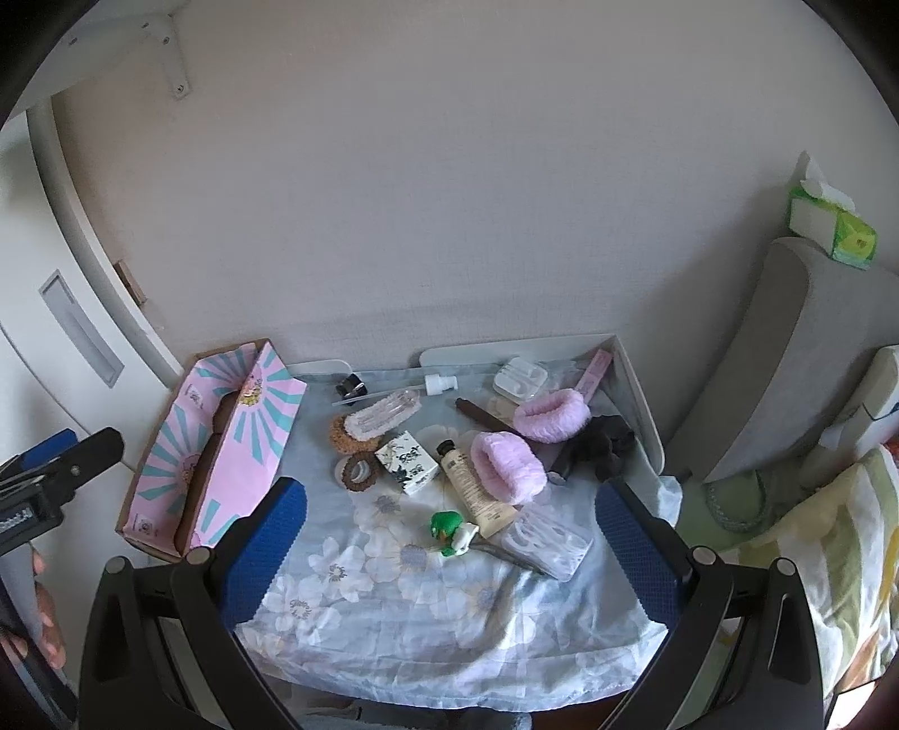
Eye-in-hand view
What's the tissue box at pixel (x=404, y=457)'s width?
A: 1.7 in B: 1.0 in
A

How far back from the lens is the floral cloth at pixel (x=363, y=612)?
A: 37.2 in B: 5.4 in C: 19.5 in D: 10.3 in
D

